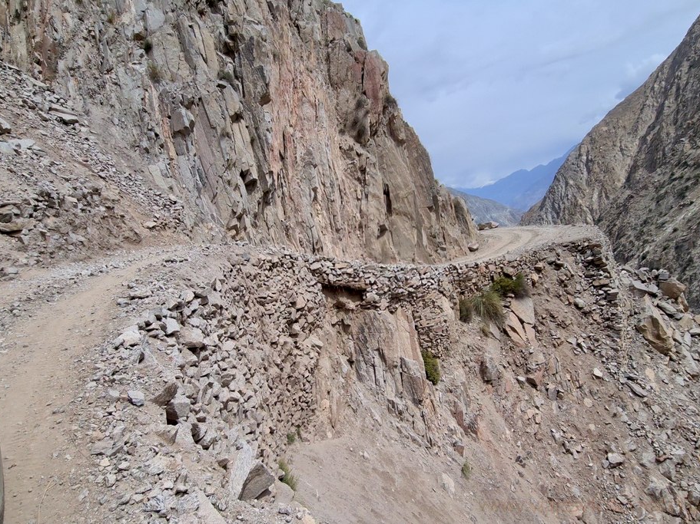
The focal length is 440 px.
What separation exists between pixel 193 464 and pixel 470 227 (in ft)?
86.7

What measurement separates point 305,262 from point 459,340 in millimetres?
6342

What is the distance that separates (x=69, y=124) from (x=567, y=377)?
1863 cm

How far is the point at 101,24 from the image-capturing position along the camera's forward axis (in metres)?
15.6

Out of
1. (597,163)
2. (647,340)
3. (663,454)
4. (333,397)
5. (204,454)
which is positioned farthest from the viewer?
(597,163)

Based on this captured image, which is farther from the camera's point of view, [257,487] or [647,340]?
[647,340]

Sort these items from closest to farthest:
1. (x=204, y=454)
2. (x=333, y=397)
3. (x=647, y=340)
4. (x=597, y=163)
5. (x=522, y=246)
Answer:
(x=204, y=454) → (x=333, y=397) → (x=647, y=340) → (x=522, y=246) → (x=597, y=163)

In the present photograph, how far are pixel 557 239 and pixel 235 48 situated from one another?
16.3 metres

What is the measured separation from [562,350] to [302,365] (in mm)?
10868

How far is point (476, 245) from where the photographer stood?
27390 mm

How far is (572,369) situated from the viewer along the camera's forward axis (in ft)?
52.2

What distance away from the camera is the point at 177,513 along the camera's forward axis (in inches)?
158

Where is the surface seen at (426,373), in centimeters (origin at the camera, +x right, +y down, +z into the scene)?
(232, 340, 1335)

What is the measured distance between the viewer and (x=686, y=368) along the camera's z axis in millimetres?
16869

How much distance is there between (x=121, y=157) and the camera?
1422cm

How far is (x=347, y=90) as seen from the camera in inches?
983

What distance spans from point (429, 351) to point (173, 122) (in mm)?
12103

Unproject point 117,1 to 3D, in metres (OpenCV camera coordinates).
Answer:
(-8.67, -9.76, 16.30)

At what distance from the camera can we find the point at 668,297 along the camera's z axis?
20.5 m

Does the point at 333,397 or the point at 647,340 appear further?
the point at 647,340

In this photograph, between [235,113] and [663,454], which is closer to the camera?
[663,454]

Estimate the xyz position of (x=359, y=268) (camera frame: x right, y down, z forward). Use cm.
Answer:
(30, 21, 1307)

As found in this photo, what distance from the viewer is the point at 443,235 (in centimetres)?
2665
